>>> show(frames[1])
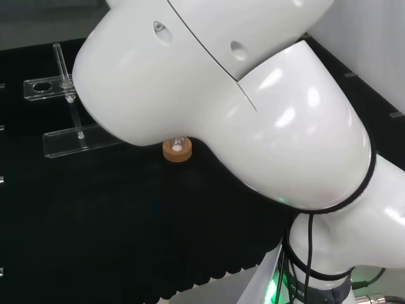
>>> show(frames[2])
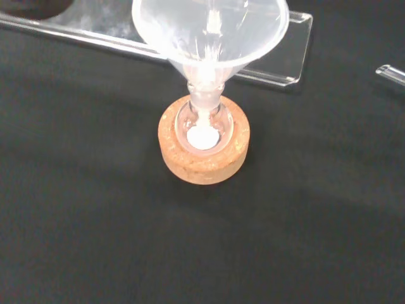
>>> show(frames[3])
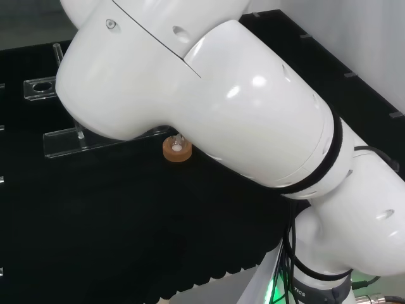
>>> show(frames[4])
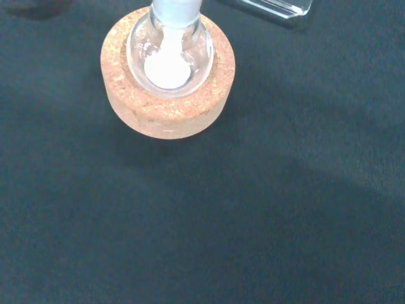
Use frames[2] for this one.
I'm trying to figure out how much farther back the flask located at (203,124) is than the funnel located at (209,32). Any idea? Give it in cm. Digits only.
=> 5.1
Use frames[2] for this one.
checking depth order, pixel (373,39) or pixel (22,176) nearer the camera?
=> pixel (22,176)
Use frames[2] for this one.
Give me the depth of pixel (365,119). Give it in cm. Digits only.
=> 37.3
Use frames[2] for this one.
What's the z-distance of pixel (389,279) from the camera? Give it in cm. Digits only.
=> 30.2
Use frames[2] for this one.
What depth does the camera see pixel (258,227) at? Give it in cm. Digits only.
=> 32.0
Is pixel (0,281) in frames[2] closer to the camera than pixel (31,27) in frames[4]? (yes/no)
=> No.
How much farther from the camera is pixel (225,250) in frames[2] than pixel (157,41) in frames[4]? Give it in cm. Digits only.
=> 10.1
